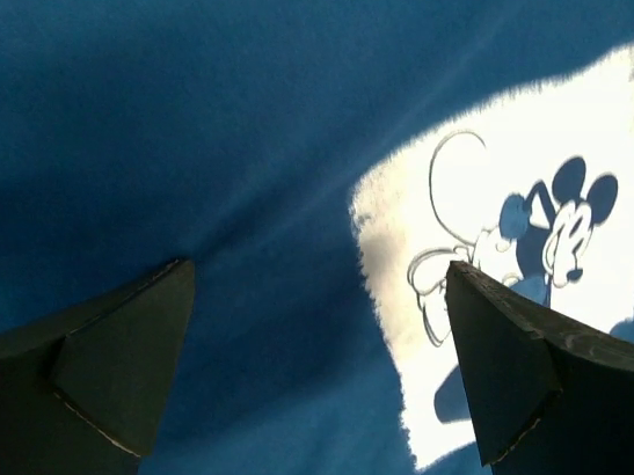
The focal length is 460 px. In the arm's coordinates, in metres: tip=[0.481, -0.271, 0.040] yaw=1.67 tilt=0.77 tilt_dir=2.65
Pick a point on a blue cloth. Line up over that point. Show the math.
Blue cloth: at (186, 97)
Spot straight below the gripper: (296, 254)
Error right in the image ≈ -0.035 m
Error up in the image ≈ 0.055 m
Image right, in the arm's axes = (cos(yaw), sin(yaw)) = (cos(1.67), sin(1.67)) = (-0.099, 0.995)
Image up, in the arm's axes = (-sin(yaw), cos(yaw)) = (-0.995, -0.099)
Move = error right * image right + error up * image up = -0.035 * (-0.099, 0.995) + 0.055 * (-0.995, -0.099) = (-0.051, -0.040) m
Goal = tip + move = (0.481, -0.271) + (-0.051, -0.040) = (0.430, -0.311) m
Distance to move = sqrt((-0.051)^2 + (-0.040)^2) = 0.065 m
Lined up already (within 0.02 m)? 0.065 >= 0.02, so no
